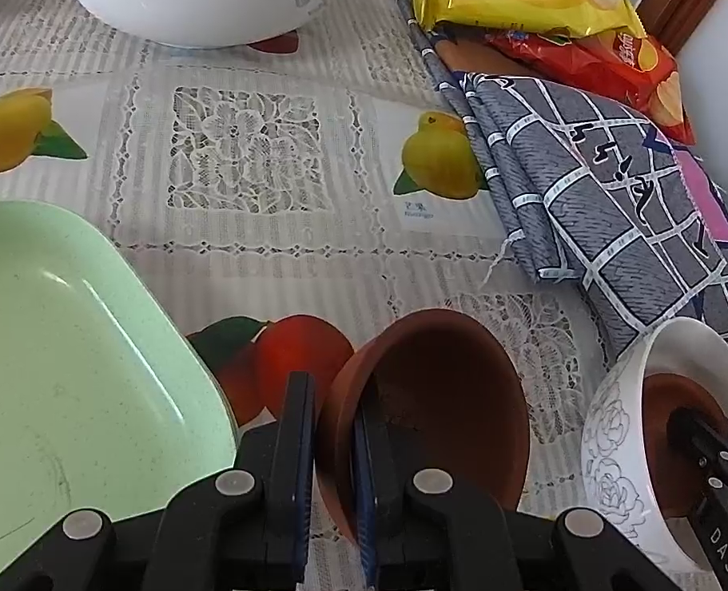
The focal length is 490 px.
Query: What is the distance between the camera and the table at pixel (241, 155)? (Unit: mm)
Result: Approximately 233 mm.
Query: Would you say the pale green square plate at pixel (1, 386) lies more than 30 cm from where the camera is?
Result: No.
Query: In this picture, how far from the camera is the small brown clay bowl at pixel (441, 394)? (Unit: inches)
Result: Approximately 5.4 in.
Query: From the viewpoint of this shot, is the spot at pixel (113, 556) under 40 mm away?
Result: No.
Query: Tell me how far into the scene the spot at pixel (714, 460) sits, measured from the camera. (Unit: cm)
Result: Approximately 16.6 cm.
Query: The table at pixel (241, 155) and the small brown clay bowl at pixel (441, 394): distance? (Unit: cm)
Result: Approximately 16.0 cm.
